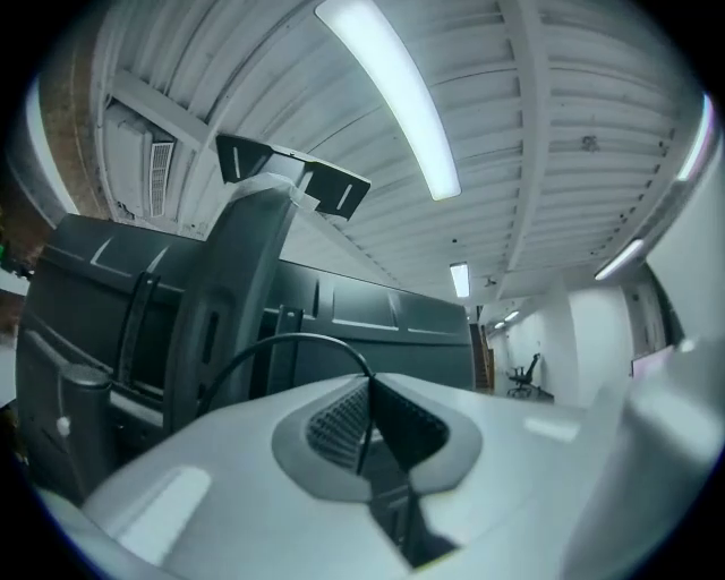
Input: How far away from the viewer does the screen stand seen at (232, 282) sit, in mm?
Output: 126
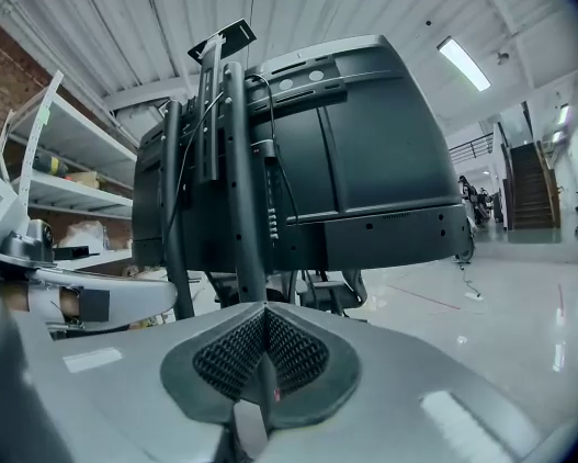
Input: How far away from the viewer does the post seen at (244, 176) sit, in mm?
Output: 267
